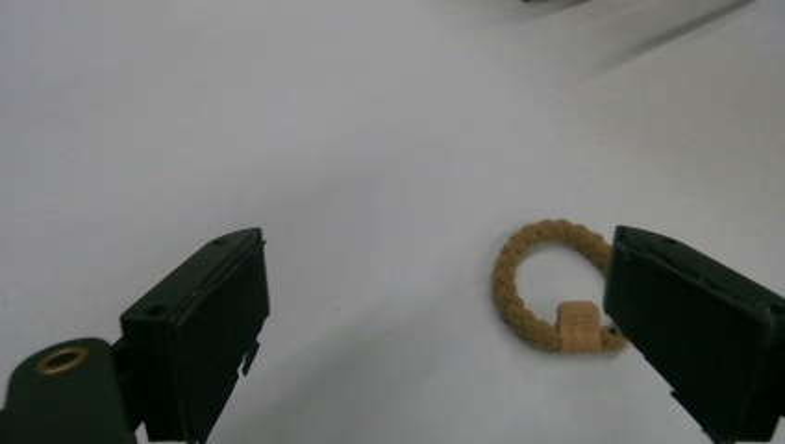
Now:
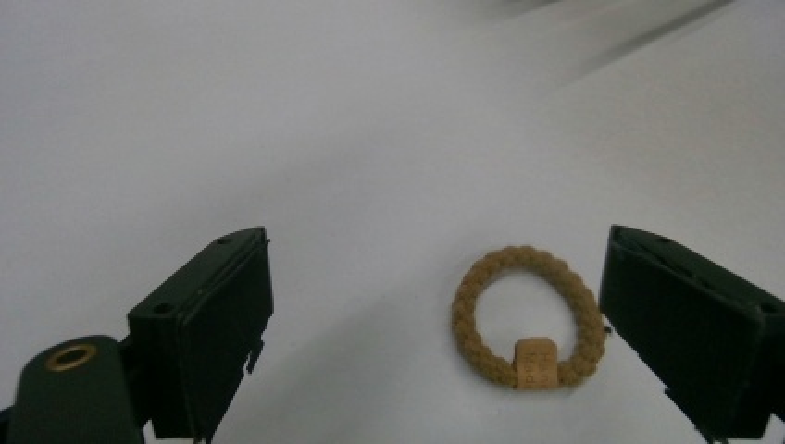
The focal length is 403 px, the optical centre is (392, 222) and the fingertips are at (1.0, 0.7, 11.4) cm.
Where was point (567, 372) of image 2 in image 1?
[609, 336]
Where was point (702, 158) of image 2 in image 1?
[727, 145]
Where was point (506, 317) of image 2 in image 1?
[546, 284]
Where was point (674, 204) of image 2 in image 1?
[702, 187]
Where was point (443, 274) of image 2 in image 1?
[479, 249]
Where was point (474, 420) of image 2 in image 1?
[519, 383]
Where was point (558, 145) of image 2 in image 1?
[584, 132]
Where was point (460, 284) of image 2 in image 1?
[500, 254]
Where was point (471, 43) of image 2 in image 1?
[492, 42]
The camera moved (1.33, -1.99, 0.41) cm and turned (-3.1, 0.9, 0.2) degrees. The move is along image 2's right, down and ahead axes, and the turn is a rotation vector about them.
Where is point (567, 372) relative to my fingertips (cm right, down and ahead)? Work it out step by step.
In image 1: (609, 336)
Lens distortion: small
Without the rotation = (609, 336) rotated by (3.1, -0.9, -0.2) degrees = (598, 311)
Parallax in y = 311 - 372 = -61 px
Pixels from centre = 311 - 222 = 89 px
Depth = (focal length × move down - pixels from centre × move ahead) / parallax = (403 × (-1.99) - 89 × 0.41) / (-61) = (-801.97 - 36.49) / (-61) = -838.46 / (-61) = 13.7 cm
Right of the camera = (x - centre x) × depth / focal length = (567 - 392) × 13.7 / 403 = 5.9 cm
Down from the camera = (y - centre y) × depth / focal length = (372 - 222) × 13.7 / 403 = 5.1 cm
Offset = (right, down, depth) - fingertips = (5.9, 5.1, 13.7) - (1.0, 0.7, 11.4) = (4.9, 4.4, 2.3) cm
Would the fingertips close on that exact spot? no
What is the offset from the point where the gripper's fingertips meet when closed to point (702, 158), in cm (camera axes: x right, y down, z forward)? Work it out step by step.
In image 1: (727, 145)
Lens distortion: small
Without the rotation = (727, 145) rotated by (3.1, -0.9, -0.2) degrees = (720, 122)
Parallax in y = 122 - 158 = -36 px
Pixels from centre = 122 - 222 = -100 px
Depth = (focal length × move down - pixels from centre × move ahead) / parallax = (403 × (-1.99) - (-100) × 0.41) / (-36) = (-801.97 - (-41)) / (-36) = -760.97 / (-36) = 21.1 cm
Right of the camera ≈ 16.4 cm
Down from the camera ≈ -3.4 cm
Offset = (right, down, depth) - fingertips = (16.4, -3.4, 21.1) - (1.0, 0.7, 11.4) = (15.4, -4.1, 9.7) cm
Would the fingertips close on that exact spot? no
